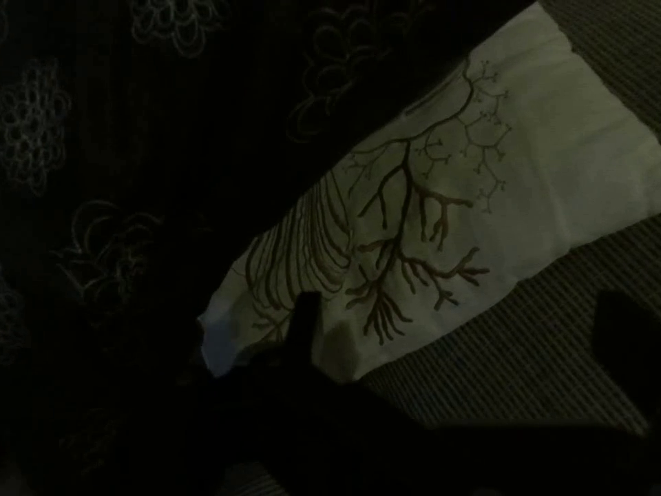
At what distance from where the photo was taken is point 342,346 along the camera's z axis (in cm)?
36.8

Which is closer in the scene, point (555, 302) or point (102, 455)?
point (102, 455)

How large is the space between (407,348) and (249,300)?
133 millimetres

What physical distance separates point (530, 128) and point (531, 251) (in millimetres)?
75

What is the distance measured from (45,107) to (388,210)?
0.202m

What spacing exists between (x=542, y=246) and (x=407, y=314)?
0.098 meters

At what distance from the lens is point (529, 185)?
0.982ft

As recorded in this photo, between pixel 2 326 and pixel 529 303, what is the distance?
0.301 metres

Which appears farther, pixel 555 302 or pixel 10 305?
pixel 555 302

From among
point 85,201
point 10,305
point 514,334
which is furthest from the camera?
point 514,334

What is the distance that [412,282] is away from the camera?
332 mm

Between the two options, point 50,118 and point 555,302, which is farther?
point 555,302

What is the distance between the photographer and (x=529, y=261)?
308 mm

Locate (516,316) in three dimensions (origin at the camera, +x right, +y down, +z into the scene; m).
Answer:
(0.128, 0.047, 0.341)

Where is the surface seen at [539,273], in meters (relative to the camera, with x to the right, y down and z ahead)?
(0.145, 0.018, 0.342)

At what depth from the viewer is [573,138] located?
295 mm

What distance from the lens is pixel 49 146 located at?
200mm

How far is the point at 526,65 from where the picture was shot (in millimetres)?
314

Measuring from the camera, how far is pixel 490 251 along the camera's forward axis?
1.013 ft

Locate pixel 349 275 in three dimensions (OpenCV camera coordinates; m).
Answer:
(0.014, 0.019, 0.359)

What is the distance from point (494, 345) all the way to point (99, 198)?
0.262m

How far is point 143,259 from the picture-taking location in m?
0.210

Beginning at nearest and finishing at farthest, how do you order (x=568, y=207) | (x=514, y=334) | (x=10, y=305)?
(x=10, y=305) < (x=568, y=207) < (x=514, y=334)
